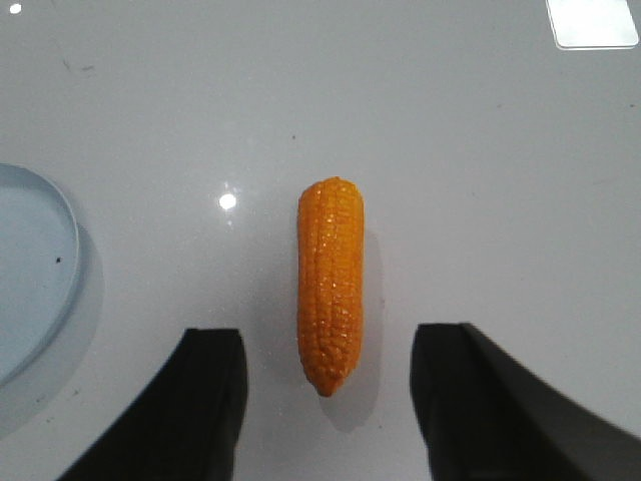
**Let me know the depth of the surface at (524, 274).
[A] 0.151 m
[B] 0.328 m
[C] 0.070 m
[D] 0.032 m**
[B] 0.328 m

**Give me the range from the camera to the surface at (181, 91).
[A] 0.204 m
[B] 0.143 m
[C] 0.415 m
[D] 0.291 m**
[C] 0.415 m

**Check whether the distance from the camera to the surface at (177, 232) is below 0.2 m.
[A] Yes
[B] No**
[B] No

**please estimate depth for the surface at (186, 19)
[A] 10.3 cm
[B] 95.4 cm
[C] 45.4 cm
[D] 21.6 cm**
[C] 45.4 cm

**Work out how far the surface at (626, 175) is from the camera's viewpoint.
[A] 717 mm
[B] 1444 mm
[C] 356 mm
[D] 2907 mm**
[C] 356 mm

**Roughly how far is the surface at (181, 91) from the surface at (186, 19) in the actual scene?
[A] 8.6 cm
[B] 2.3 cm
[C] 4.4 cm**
[A] 8.6 cm

